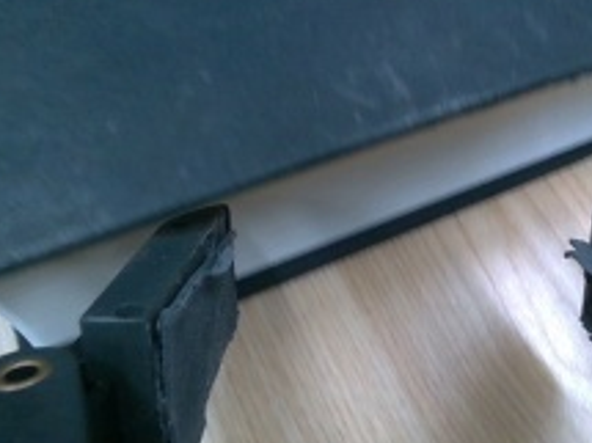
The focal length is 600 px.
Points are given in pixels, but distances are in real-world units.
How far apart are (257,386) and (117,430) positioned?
0.045 m

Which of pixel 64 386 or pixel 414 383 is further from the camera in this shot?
pixel 414 383

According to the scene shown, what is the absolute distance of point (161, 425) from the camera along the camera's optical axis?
6.8cm

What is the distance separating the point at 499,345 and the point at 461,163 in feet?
0.122

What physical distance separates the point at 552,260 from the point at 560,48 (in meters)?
0.044

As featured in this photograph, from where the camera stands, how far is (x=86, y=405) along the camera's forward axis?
0.063 meters

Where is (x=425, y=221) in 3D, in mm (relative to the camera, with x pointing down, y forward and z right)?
(0, 125, 28)

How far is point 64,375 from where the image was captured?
65 millimetres

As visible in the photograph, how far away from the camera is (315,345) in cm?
11.4

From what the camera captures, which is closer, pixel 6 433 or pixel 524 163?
pixel 6 433

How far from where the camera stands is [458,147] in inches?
4.59

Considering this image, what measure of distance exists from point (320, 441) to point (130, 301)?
0.174 feet

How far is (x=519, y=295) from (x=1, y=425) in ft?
0.304

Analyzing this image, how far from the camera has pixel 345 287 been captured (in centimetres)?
11.9

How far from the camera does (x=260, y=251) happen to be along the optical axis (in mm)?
119

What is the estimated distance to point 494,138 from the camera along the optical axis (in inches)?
4.68

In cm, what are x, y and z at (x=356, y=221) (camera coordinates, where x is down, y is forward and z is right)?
(0.0, 12.3, 1.3)

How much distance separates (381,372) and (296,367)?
16 mm

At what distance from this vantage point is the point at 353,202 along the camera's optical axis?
0.118 m

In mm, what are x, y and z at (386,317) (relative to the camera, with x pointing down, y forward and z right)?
(19, 116, 18)
